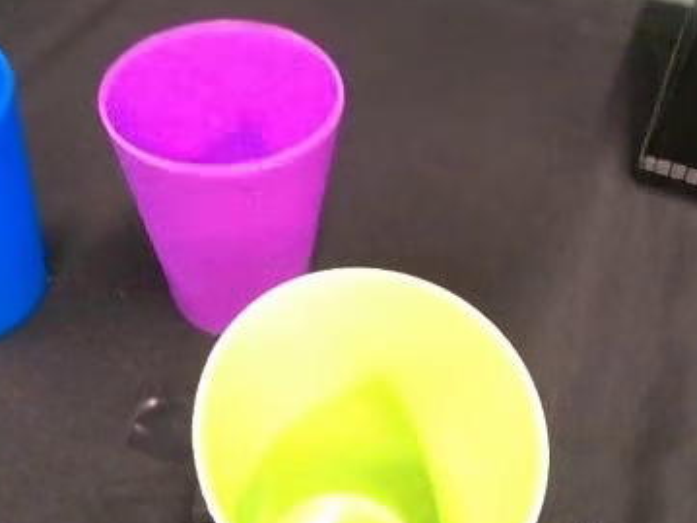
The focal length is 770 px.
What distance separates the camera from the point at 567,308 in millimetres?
261

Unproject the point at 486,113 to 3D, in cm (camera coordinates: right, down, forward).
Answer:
(5.8, -6.3, 32.7)

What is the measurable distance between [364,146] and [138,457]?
0.154m

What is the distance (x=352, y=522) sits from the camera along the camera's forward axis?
188mm

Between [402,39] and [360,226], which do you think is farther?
[402,39]

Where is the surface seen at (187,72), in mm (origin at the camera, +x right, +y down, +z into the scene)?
(-48, -56, 222)

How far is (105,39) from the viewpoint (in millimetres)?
351

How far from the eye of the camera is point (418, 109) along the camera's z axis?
0.327m

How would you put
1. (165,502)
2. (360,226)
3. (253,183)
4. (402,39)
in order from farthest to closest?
(402,39) > (360,226) > (165,502) > (253,183)

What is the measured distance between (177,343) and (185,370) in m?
0.011

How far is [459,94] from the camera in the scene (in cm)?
33.6

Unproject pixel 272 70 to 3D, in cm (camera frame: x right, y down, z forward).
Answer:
(-2.3, -5.7, 22.5)

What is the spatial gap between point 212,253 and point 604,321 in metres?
0.134

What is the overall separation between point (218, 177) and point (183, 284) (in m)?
0.058

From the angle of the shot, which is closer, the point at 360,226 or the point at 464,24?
the point at 360,226

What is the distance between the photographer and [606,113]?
0.331 meters

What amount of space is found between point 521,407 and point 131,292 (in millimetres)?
151

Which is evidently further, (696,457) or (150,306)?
(150,306)

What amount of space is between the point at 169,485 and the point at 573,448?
0.381 ft

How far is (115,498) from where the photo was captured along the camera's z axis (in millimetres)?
208

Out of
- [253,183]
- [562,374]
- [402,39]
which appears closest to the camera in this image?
[253,183]

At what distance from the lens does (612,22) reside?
0.377m

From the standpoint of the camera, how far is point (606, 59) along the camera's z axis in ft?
1.173
